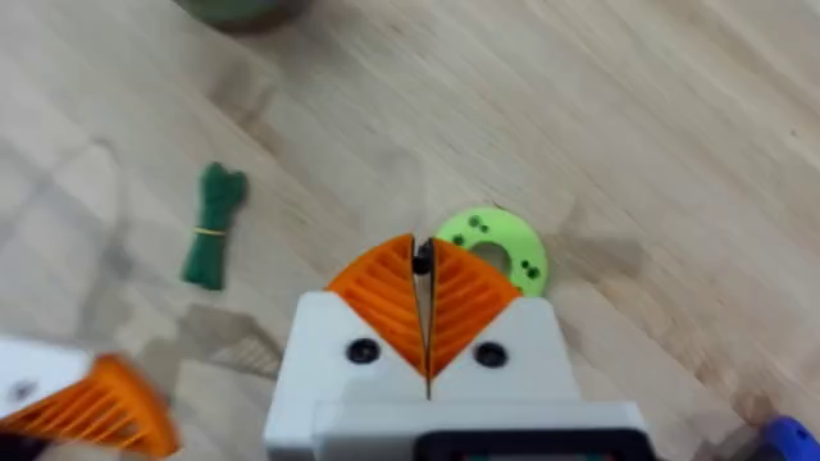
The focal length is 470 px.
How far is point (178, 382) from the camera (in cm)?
38.3
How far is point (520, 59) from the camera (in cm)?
37.7
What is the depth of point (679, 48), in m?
0.371
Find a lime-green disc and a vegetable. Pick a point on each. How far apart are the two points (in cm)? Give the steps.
Lime-green disc: pixel (493, 251), depth ≈ 37.2 cm
Vegetable: pixel (213, 223), depth ≈ 36.4 cm
Difference in the image plane ≈ 22.0 cm
Depth difference = 37.2 − 36.4 = 0.8 cm
Distance = √(difference in the image plane² + depth difference²) = √(22.0² + 0.8²) = 22.0 cm
